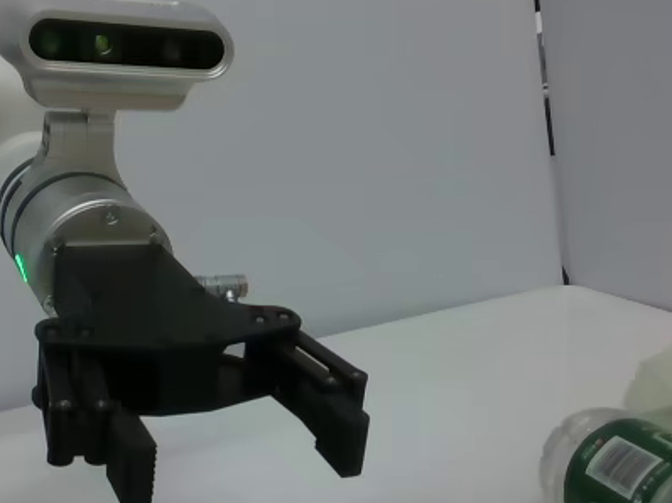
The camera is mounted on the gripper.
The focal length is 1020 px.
(1) Between the spot at <460, 404> and the spot at <137, 297>, which is nearer the lens?
Solution: The spot at <137, 297>
(2) Give me the depth of the spot at <559, 363>. (in centimeters)
Solution: 73.2 cm
(3) Give an estimate of the distance between the spot at <54, 233> and the spot at <385, 422>. (in centimeters)
Solution: 32.9 cm
(4) Work out how far the spot at <385, 422> is from the camera's viewpoint. (in centimeters)
Solution: 66.3 cm
(5) When you look at this picture and think about how far things are from the camera, which would you say is nearer, the spot at <54, 233> or the spot at <451, 208>?
Solution: The spot at <54, 233>
(6) Distance of the spot at <466, 230> from camera < 170 cm?
Solution: Yes
(7) Between the spot at <460, 404> and the spot at <451, 208>, what's the distance (centimeters)?
Solution: 26.8 cm
